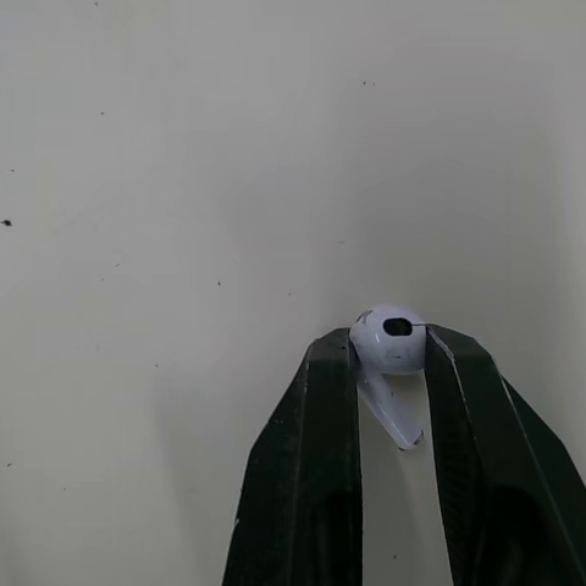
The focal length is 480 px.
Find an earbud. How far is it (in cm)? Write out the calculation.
Location: (388, 335)
Opposite edges: (384, 427), (388, 306)
Size in the image = √((388 - 384)² + (427 - 306)²) = 121 px
Physical size ≈ 2.5 cm
Distance = focal length × physical size / size in the image = 480 × 2.5 / 121 = 9.9 cm
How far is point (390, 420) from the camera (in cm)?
9.8
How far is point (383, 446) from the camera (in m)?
0.101
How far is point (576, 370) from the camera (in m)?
0.115
